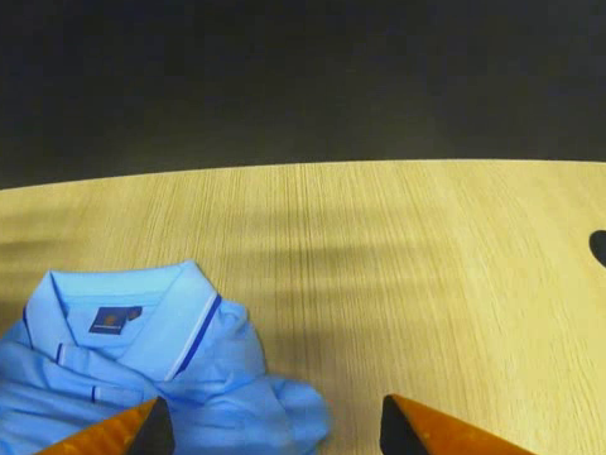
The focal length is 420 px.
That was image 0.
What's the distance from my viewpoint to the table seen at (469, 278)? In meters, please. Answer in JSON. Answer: {"answer_m": 0.31}
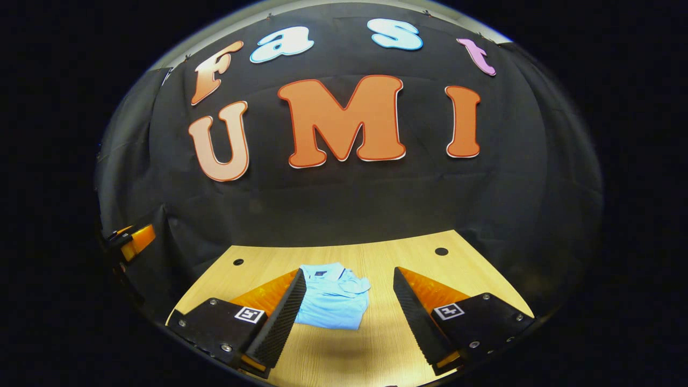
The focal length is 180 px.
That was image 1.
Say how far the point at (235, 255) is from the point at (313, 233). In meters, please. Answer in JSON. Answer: {"answer_m": 0.40}
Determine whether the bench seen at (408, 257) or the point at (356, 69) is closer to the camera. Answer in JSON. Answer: {"answer": "point at (356, 69)"}
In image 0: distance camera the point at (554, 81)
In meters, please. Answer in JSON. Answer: {"answer_m": 0.29}
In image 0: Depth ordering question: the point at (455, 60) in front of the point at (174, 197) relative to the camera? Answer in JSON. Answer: {"answer": true}
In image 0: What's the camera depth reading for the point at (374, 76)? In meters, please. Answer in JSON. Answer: {"answer_m": 0.30}
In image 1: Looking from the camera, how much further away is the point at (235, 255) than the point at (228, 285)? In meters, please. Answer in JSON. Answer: {"answer_m": 0.19}
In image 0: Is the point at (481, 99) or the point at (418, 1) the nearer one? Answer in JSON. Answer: {"answer": "point at (418, 1)"}
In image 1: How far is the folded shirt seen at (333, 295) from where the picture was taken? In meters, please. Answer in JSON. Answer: {"answer_m": 0.41}
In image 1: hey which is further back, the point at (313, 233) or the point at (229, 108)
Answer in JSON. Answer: {"answer": "point at (313, 233)"}
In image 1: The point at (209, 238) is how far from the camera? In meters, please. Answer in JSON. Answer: {"answer_m": 0.65}
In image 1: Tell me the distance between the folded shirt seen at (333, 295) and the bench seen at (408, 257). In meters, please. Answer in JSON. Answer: {"answer_m": 0.31}
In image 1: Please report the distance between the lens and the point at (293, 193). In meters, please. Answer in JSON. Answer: {"answer_m": 0.56}
